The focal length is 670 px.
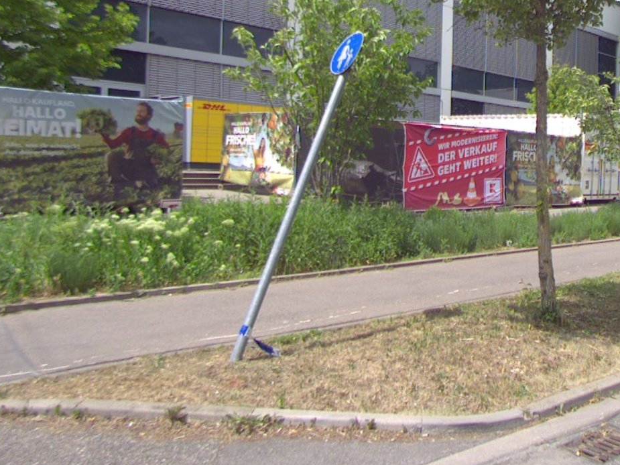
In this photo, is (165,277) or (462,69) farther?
(462,69)

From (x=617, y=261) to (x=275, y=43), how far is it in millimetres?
5772

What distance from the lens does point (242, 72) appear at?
9794 mm

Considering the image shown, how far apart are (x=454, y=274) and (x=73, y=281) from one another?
411 cm

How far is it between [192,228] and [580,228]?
22.2 ft

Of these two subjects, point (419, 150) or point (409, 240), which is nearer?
point (409, 240)

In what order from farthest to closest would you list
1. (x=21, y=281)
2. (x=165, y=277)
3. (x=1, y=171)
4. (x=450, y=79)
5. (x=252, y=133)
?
(x=450, y=79), (x=252, y=133), (x=1, y=171), (x=165, y=277), (x=21, y=281)

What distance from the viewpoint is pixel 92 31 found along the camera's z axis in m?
14.9

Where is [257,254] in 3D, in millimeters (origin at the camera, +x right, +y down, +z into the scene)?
(-592, 237, 8155)

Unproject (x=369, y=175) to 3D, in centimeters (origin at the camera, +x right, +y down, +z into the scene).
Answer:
(134, -121, 1472)

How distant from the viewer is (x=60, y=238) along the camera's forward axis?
7174 millimetres

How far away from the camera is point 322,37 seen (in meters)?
10.1

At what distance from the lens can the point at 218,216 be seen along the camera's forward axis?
853 cm

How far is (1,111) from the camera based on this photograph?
36.5ft

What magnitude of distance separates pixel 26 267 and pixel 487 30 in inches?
190

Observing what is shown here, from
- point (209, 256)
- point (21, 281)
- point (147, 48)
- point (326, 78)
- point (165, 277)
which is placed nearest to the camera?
point (21, 281)

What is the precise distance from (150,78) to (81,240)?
14.4 metres

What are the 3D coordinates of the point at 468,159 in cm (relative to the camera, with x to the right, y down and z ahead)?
(396, -174, 1628)

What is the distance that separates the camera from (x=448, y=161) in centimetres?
1595

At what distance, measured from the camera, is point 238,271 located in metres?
7.98

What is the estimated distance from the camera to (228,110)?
21.0 m

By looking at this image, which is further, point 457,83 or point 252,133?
point 457,83

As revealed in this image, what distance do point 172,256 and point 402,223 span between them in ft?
11.4
